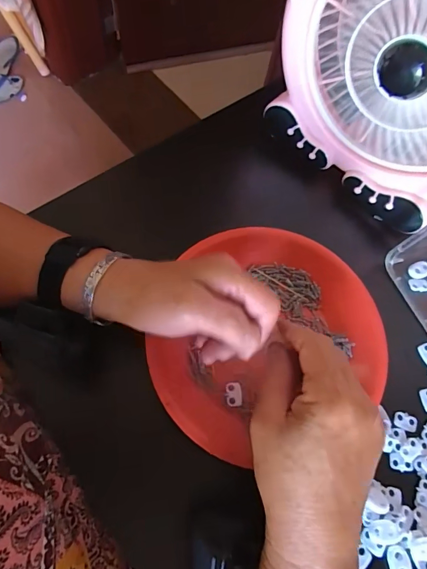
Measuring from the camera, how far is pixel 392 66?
0.951ft

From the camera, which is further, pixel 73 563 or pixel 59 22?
pixel 59 22

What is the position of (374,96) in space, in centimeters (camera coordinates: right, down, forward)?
(13.8, -16.2, 33.2)

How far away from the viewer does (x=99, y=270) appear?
0.868 ft

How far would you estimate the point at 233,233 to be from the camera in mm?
358

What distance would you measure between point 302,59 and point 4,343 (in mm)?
364

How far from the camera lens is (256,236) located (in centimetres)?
36.1

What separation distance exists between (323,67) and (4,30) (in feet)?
5.462

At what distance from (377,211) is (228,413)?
0.810ft

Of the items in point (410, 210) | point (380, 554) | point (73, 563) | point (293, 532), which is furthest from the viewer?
point (410, 210)

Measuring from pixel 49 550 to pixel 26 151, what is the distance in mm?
1456

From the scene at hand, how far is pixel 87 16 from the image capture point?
46.24 inches

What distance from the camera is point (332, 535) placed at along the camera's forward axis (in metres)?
0.221

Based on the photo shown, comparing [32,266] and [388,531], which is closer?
[32,266]

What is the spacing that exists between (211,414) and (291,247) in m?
0.163

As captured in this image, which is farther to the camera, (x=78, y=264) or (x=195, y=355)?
(x=195, y=355)

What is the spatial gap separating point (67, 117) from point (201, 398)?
135.2cm

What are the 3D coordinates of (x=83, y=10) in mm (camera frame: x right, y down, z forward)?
(-399, -844, 1151)

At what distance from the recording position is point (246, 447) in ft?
0.996

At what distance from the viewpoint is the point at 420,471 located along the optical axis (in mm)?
326

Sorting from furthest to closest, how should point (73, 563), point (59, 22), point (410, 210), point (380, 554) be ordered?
point (59, 22) → point (410, 210) → point (380, 554) → point (73, 563)

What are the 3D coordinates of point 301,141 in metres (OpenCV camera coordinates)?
(0.091, -0.150, 0.403)

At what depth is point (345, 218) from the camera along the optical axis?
43.8cm
